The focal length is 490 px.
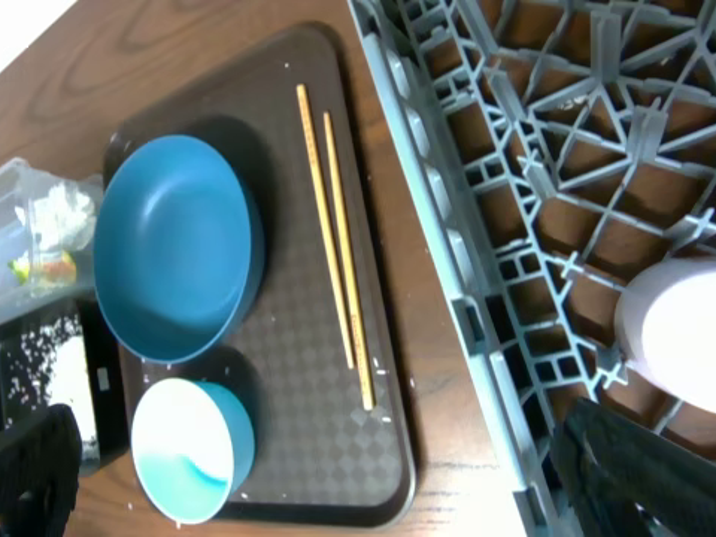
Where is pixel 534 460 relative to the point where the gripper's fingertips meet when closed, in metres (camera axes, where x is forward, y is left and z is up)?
(0.157, -0.097, -0.061)

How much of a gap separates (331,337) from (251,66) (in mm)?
256

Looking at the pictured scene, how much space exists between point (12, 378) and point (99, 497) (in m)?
0.216

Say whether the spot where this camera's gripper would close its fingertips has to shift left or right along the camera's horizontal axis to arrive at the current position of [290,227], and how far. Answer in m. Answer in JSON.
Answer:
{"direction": "left", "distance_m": 0.049}

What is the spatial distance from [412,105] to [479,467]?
0.242 m

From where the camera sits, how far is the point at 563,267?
1.015 feet

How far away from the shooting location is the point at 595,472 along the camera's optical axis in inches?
3.46

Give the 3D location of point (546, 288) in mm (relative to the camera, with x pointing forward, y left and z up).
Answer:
(314, -117, -12)

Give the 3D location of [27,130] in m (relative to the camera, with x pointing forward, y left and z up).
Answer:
(0.603, 0.443, 0.185)

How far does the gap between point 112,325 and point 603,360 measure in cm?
40.1

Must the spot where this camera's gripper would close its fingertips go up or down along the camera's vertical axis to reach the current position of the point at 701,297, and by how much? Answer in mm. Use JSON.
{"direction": "up", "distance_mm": 23}

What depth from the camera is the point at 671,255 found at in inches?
11.37

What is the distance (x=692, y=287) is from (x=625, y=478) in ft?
0.492

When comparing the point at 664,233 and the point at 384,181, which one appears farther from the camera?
the point at 384,181

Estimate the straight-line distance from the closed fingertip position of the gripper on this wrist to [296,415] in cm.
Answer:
32.2

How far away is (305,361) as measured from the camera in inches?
15.73

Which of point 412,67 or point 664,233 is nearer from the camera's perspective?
point 664,233

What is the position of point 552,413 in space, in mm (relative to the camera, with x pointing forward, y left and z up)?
(306, -117, -88)

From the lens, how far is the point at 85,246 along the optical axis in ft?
1.555

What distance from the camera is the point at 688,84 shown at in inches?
11.27

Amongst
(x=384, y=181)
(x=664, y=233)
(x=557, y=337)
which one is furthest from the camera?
(x=384, y=181)

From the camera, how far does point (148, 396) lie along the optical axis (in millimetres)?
416

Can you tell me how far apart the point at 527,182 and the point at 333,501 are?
27.8 centimetres

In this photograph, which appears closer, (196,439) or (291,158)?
(291,158)

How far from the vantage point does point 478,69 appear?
331mm

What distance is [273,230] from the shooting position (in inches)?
16.48

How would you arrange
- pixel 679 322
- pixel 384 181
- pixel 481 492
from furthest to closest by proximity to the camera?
pixel 384 181
pixel 481 492
pixel 679 322
